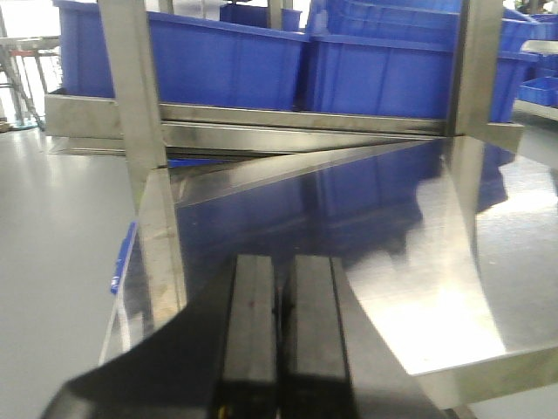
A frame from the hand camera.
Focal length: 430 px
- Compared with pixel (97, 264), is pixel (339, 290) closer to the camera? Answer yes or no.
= yes
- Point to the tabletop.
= (393, 227)
